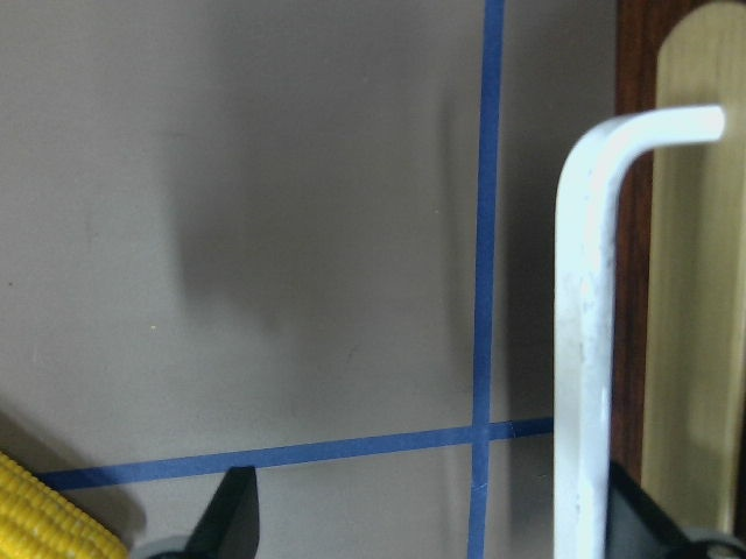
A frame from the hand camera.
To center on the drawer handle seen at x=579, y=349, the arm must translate right.
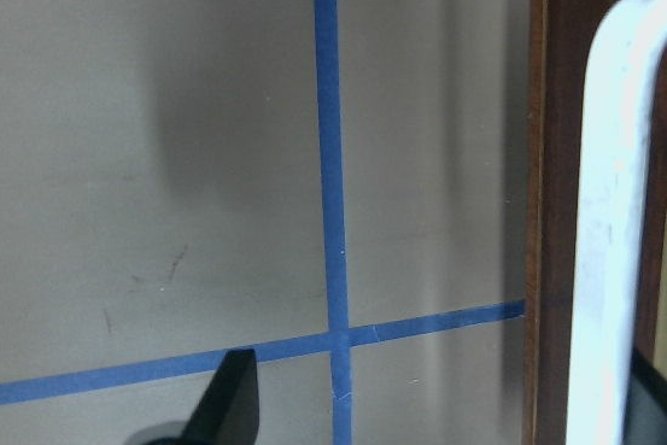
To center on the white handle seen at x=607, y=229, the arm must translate right.
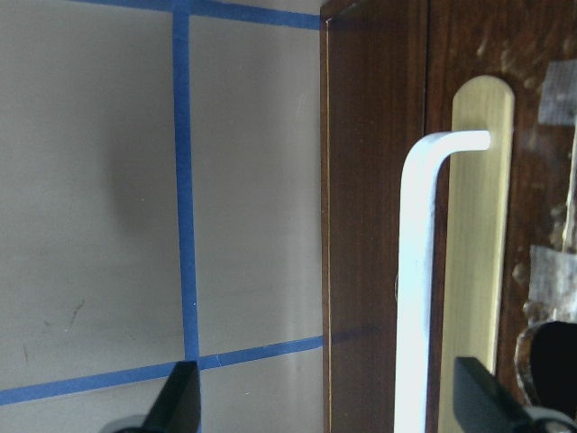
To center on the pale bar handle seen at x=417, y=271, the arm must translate right.
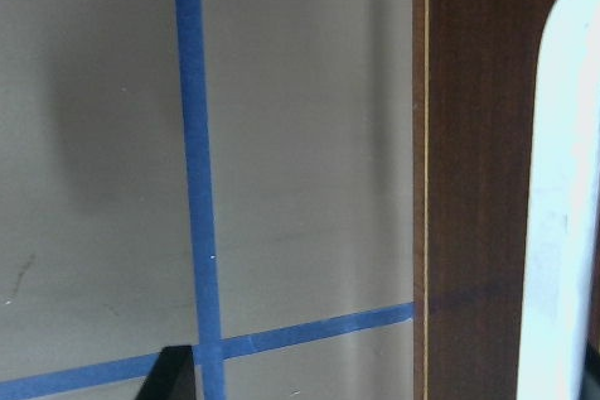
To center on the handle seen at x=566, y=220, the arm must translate right.
